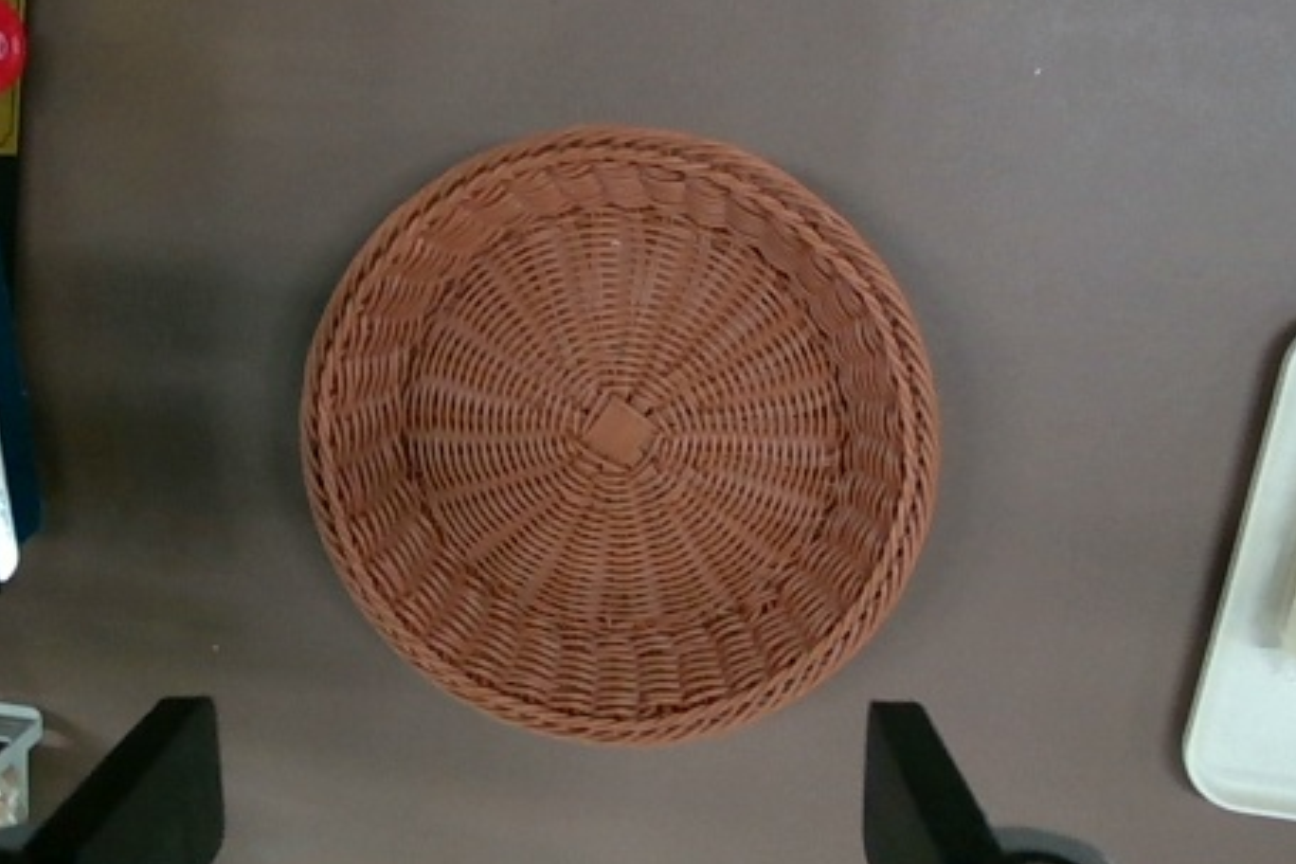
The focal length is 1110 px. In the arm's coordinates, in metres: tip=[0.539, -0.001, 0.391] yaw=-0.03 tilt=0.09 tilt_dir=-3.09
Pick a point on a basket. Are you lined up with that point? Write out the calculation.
Basket: at (618, 430)
Spot straight below the gripper: (671, 337)
Offset right in the image ≈ -0.027 m
Offset up in the image ≈ -0.047 m
Image right, in the arm's axes = (cos(yaw), sin(yaw)) = (cos(-0.03), sin(-0.03)) = (1.000, -0.030)
Image up, in the arm's axes = (-sin(yaw), cos(yaw)) = (0.030, 1.000)
Move = offset right * image right + offset up * image up = -0.027 * (1.000, -0.030) + (-0.047) * (0.030, 1.000) = (-0.028, -0.046) m
Target = tip + move = (0.539, -0.001) + (-0.028, -0.046) = (0.511, -0.047) m
Length of the move = sqrt((-0.028)^2 + (-0.046)^2) = 0.054 m
Lined up (within 0.02 m)? 0.054 >= 0.02, so no
